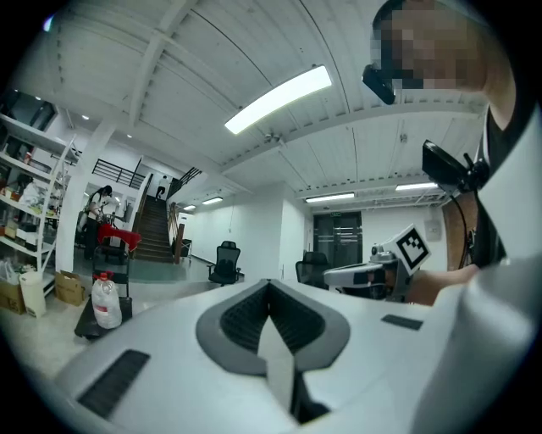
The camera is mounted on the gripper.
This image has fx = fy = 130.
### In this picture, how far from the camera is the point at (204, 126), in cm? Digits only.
163.8

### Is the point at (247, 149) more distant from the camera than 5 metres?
No

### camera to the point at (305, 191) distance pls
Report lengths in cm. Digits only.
355.9

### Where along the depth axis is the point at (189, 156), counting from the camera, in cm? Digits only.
211.0

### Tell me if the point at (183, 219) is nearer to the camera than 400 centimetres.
No

